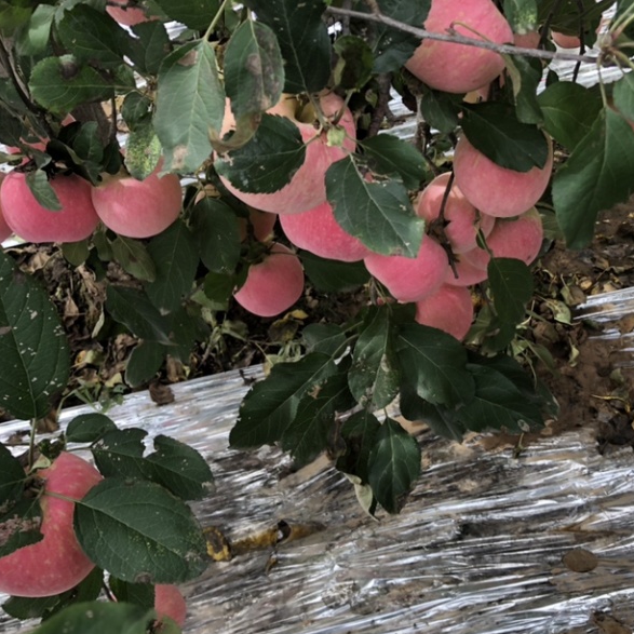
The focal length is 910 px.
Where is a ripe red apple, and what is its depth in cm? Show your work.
Location: (54, 544)
Endpoints: (2, 591), (93, 467)
Size in pixels = √((93 − 2)² + (591 − 467)²) = 154 px
Real size ≈ 7.8 cm
Distance from the camera = focal length × real size ÷ size in pixels = 910 × 7.8 ÷ 154 = 46.1 cm
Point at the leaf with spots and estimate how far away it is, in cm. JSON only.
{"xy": [12, 337], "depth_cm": 47.7}
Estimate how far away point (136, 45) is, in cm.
45.2
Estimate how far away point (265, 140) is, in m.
0.380
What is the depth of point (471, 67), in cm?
39.4
